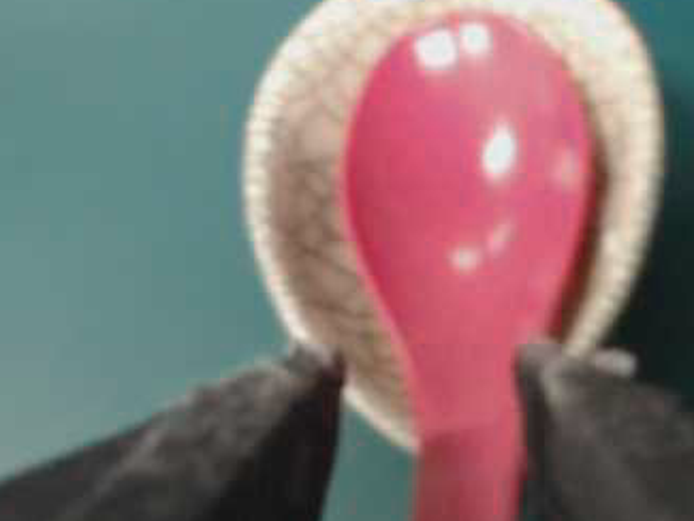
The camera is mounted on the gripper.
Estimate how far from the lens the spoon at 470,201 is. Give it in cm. Close to 21.9 centimetres.
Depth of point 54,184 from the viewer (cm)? 27.1 centimetres.
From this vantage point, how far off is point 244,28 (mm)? Somewhere near 281 millimetres.
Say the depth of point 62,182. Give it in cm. Point 62,182 sits about 27.1 centimetres away.
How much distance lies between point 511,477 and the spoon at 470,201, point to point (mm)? 60 millimetres or so.
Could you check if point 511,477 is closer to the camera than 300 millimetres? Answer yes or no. Yes
